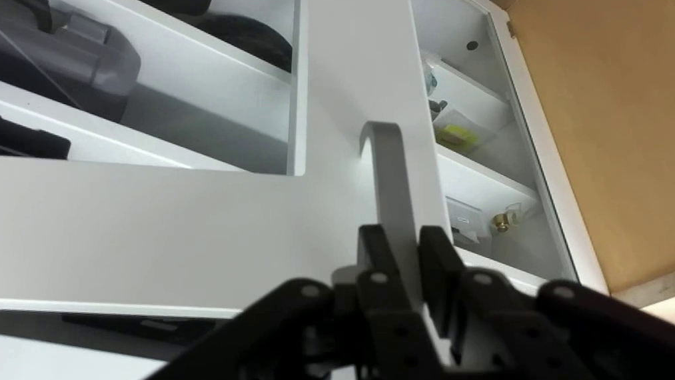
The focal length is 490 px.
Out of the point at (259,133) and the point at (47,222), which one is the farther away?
point at (259,133)

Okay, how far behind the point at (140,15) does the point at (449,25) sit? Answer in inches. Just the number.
28.0

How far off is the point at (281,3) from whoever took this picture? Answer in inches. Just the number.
35.3

